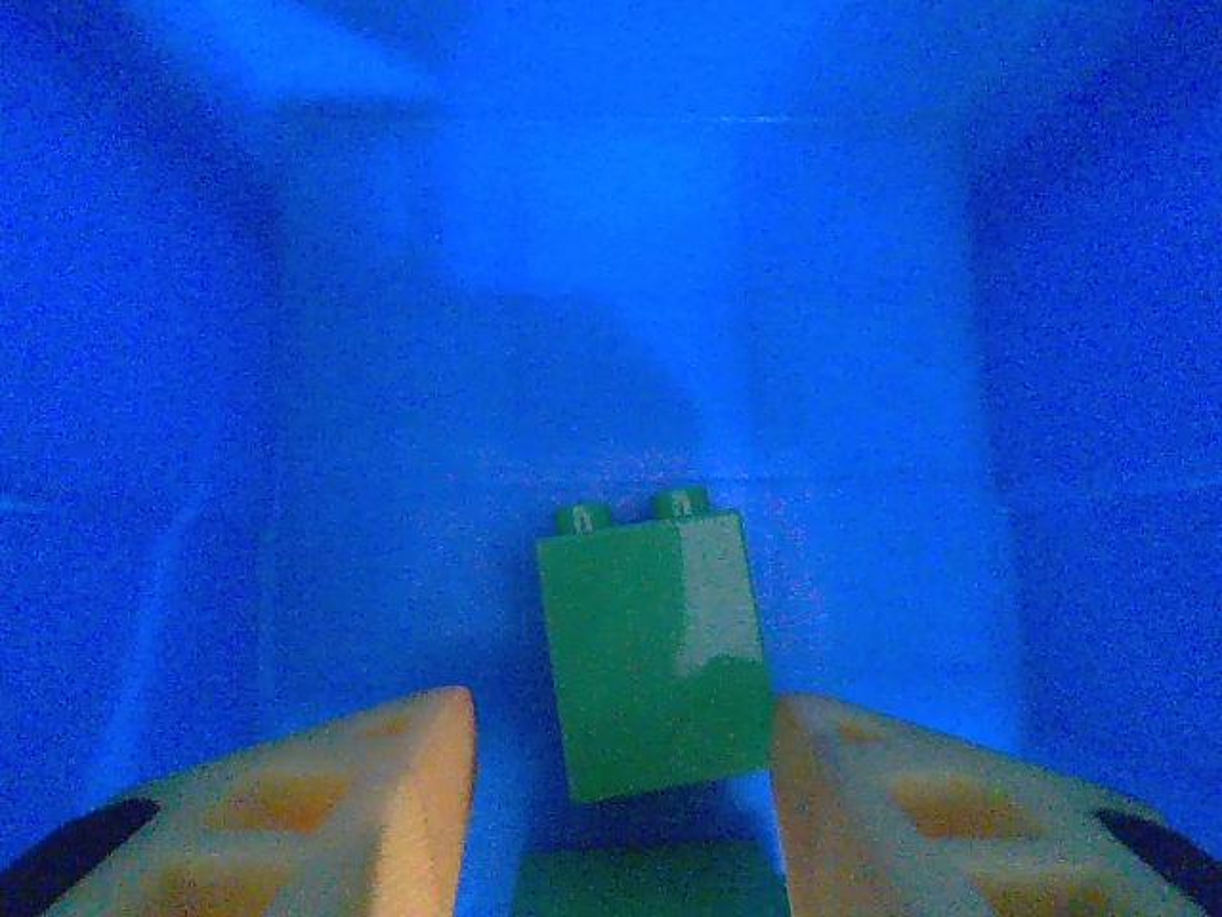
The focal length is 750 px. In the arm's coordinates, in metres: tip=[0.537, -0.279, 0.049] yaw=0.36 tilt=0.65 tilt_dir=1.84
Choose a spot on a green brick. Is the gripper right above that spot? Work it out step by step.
Green brick: pixel (650, 660)
Spot straight below the gripper: (615, 713)
Gap right in the image ≈ 0.005 m
Gap up in the image ≈ 0.008 m
Image right, in the arm's axes = (cos(yaw), sin(yaw)) = (cos(0.36), sin(0.36)) = (0.936, 0.352)
Image up, in the arm's axes = (-sin(yaw), cos(yaw)) = (-0.352, 0.936)
Move = gap right * image right + gap up * image up = 0.005 * (0.936, 0.352) + 0.008 * (-0.352, 0.936) = (0.002, 0.009) m
Goal = tip + move = (0.537, -0.279) + (0.002, 0.009) = (0.539, -0.270) m
Length of the move = sqrt(0.002^2 + 0.009^2) = 0.009 m
Lined up (within 0.02 m)? 0.009 < 0.02, so yes
